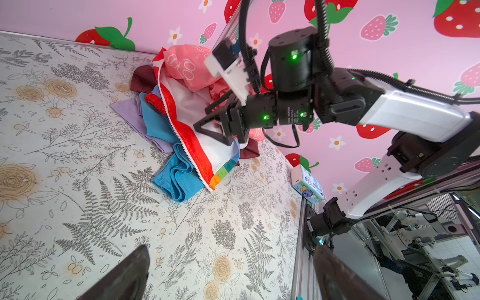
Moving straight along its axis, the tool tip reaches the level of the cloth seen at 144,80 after 38 centimetres.
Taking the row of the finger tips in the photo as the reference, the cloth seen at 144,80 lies above it.
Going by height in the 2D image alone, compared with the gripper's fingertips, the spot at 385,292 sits lower.
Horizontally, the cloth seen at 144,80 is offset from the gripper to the left.
